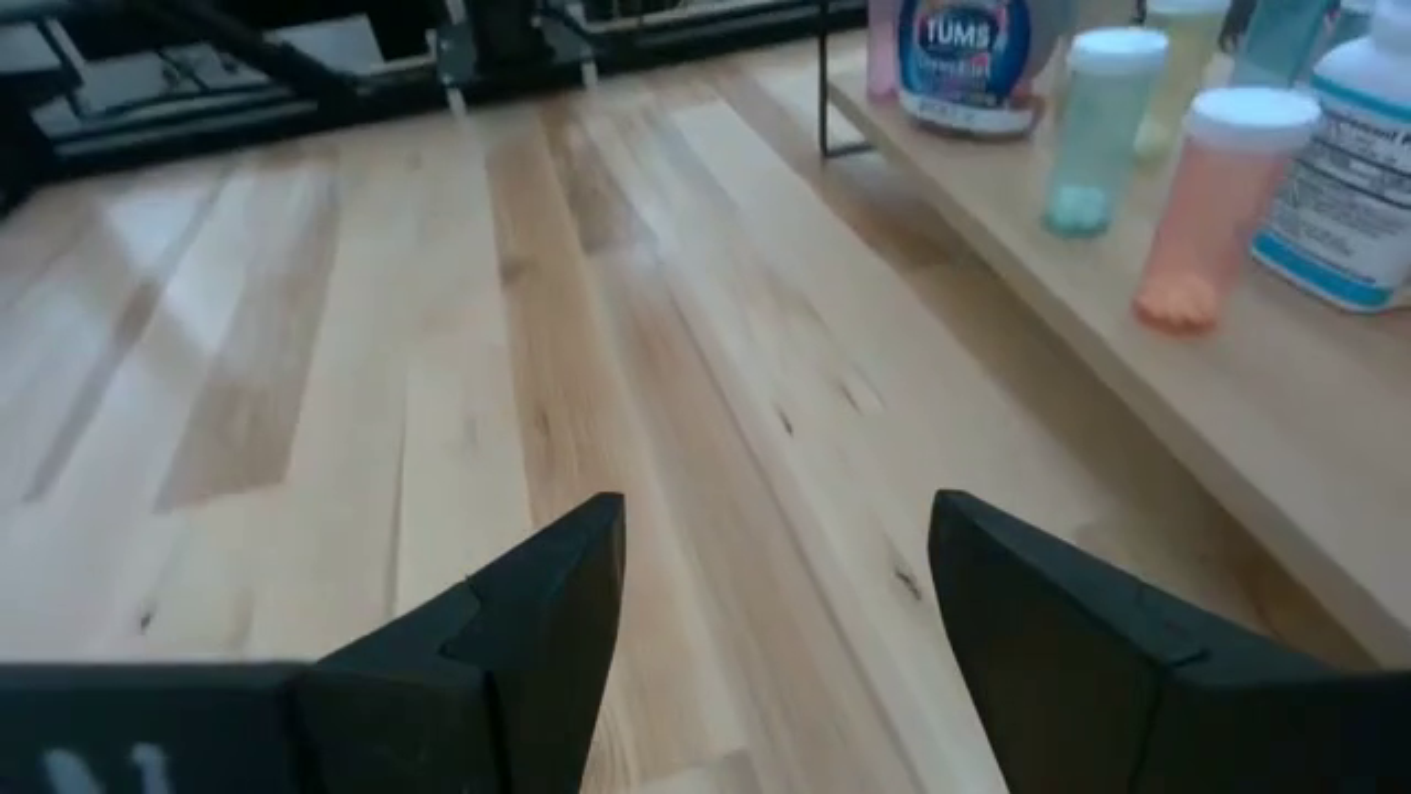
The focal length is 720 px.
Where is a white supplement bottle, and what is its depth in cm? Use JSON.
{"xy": [1334, 234], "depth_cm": 20.2}
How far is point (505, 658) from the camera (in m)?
0.063
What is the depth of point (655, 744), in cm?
17.8
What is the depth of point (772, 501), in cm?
23.4
